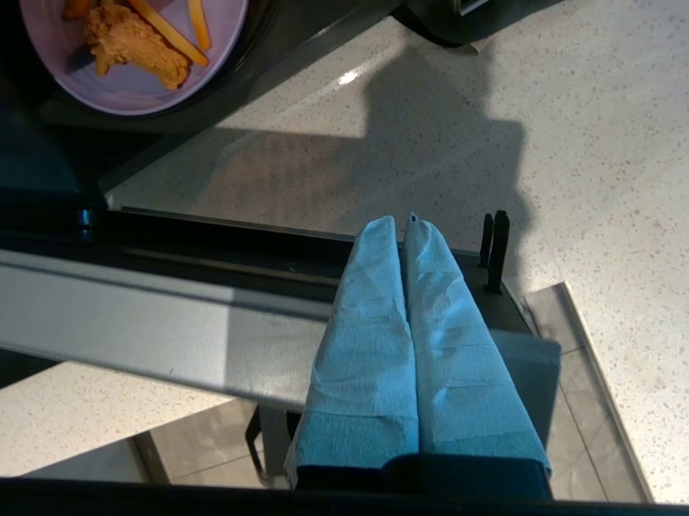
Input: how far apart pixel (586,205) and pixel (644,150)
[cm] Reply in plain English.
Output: The estimated distance from pixel (644,150) to pixel (586,205) is 5.8 cm.
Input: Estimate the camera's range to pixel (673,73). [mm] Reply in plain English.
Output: In this image, the depth of pixel (673,73) is roughly 339 mm.
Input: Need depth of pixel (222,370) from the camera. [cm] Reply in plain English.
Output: The camera sees pixel (222,370) at a depth of 13.9 cm.
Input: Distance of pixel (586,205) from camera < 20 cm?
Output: No
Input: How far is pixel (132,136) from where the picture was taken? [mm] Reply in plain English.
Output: In camera coordinates, pixel (132,136) has a depth of 421 mm.
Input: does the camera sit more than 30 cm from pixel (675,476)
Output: Yes
